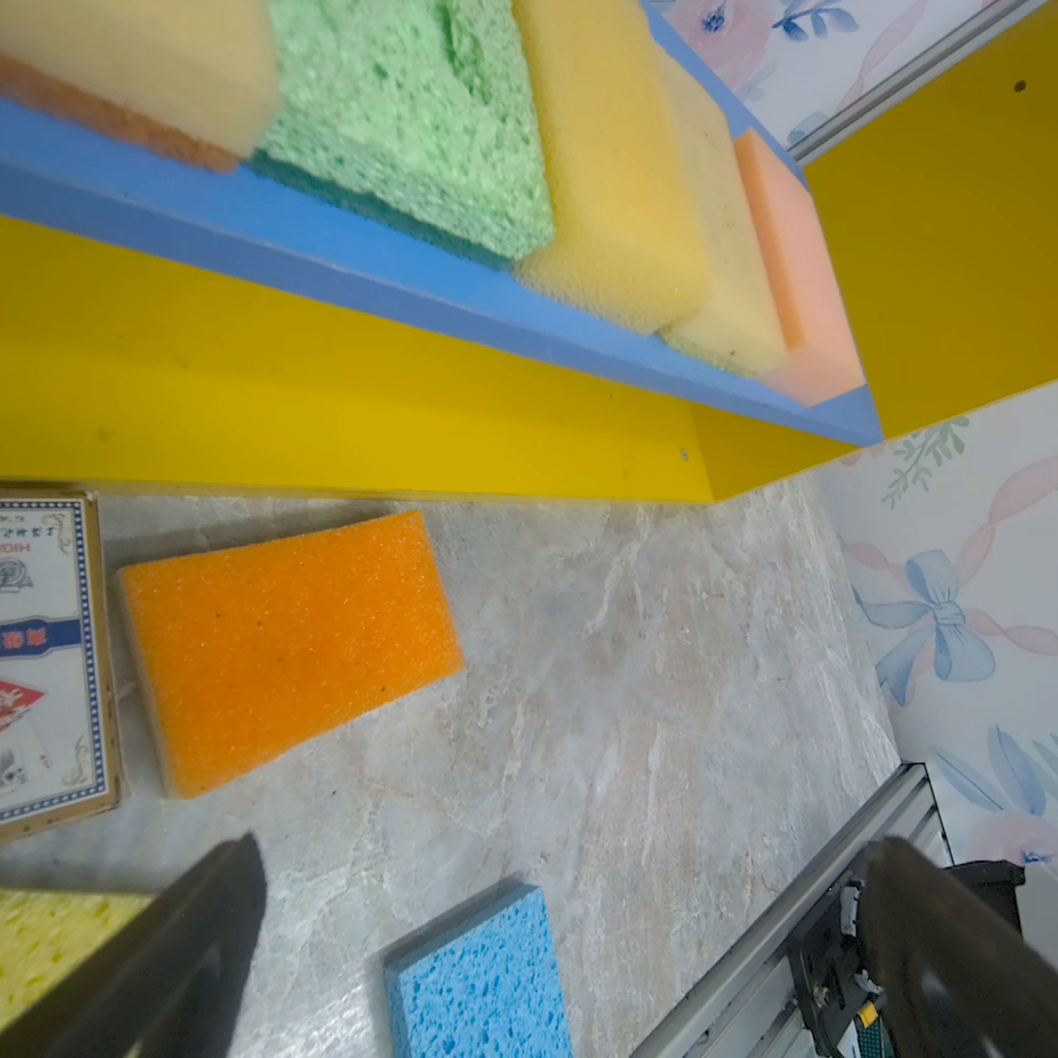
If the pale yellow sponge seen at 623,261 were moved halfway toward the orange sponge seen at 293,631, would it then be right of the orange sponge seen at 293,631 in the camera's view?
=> yes
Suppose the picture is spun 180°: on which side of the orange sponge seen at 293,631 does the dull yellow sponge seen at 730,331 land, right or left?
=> left
